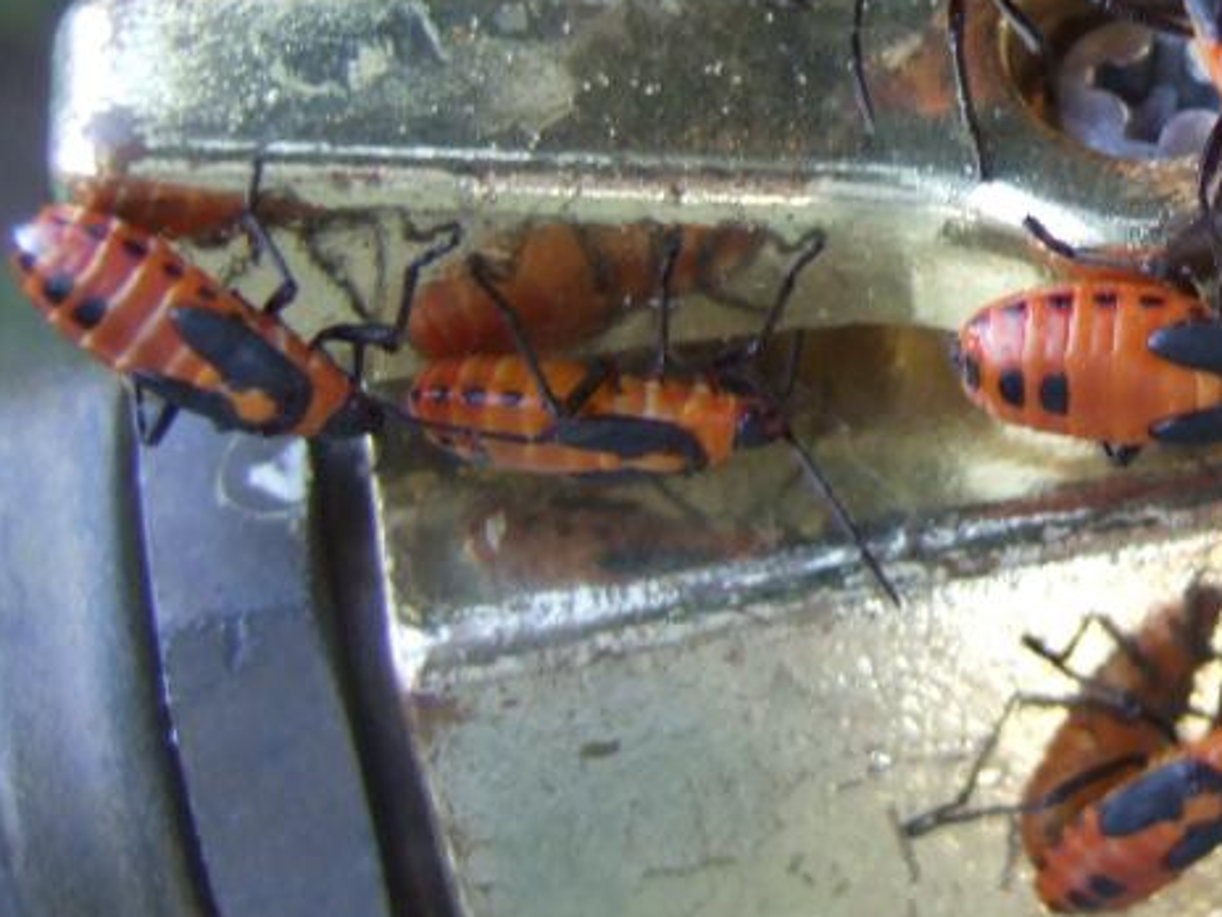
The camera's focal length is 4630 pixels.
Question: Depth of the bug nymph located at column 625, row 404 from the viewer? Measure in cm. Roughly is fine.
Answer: 16 cm

